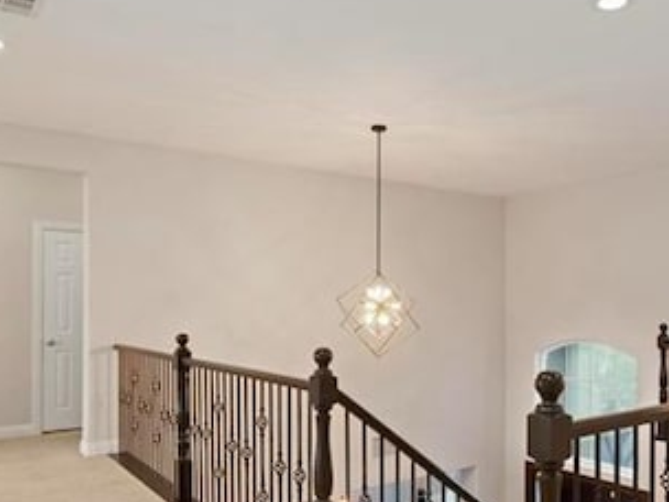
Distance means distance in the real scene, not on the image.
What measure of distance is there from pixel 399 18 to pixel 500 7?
1.63ft

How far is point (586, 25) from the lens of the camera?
10.8ft

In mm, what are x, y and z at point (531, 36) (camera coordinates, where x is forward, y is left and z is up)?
(3475, -1032, 1109)

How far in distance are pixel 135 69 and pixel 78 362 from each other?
420cm

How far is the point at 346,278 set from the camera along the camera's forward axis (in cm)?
724

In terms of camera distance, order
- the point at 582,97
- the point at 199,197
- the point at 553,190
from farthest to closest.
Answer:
the point at 553,190, the point at 199,197, the point at 582,97

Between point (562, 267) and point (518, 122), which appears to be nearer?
point (518, 122)

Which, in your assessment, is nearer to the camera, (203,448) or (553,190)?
(203,448)

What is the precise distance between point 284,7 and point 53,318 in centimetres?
522

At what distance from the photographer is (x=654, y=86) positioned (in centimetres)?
414

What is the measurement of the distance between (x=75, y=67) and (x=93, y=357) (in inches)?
101

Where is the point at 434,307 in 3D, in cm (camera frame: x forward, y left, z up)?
(785, -120, -66)

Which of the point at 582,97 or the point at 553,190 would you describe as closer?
the point at 582,97

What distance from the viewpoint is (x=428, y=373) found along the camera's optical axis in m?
7.75

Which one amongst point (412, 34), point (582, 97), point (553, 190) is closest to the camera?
point (412, 34)

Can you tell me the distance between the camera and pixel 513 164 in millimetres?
6549

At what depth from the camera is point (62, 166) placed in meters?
5.99

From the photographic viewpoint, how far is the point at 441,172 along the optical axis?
709 cm

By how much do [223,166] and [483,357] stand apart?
3862 mm

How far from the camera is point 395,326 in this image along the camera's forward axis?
7.20 metres

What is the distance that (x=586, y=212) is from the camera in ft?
24.1

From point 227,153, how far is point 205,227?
0.72m

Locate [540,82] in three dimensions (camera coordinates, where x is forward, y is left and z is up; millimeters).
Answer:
(4163, -1297, 1050)
